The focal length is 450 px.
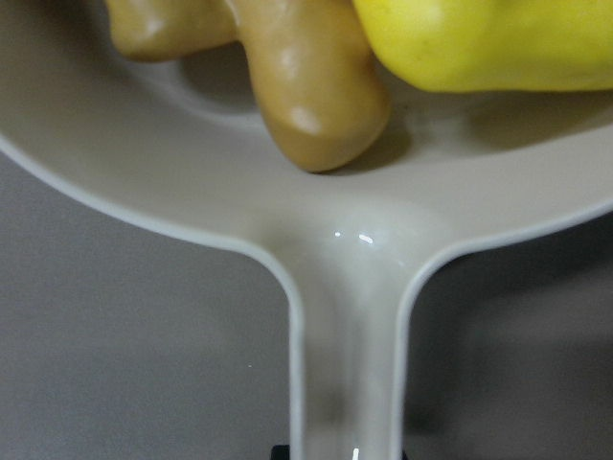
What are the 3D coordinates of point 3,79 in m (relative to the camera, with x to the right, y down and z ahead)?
(-0.083, -0.042, 0.122)

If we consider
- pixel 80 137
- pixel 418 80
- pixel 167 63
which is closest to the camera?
pixel 418 80

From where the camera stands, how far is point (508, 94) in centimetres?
15.2

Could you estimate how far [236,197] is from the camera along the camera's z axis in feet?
0.445

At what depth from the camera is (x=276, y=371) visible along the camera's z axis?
0.168 m

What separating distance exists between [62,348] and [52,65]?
10.0 centimetres

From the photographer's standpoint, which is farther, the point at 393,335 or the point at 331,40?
the point at 393,335

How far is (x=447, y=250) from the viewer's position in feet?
0.434

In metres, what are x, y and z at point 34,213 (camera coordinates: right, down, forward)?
(-0.098, -0.007, 0.159)

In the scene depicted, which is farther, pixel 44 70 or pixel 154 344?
pixel 154 344

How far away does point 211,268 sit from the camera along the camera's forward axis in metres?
0.163

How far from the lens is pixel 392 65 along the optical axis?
0.110 meters

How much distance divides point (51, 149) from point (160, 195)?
0.031m

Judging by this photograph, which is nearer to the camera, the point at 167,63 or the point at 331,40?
the point at 331,40

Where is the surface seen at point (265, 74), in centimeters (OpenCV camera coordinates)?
(-1.1, -4.4, 12.4)

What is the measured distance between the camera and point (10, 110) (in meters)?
0.119

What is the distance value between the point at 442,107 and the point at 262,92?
6.6cm

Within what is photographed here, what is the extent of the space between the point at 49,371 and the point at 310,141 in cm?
13.2

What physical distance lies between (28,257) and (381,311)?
0.127 m

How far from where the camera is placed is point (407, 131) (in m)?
0.153

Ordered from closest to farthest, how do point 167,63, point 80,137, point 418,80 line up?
point 418,80, point 80,137, point 167,63

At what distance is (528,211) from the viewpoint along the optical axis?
12.7 cm
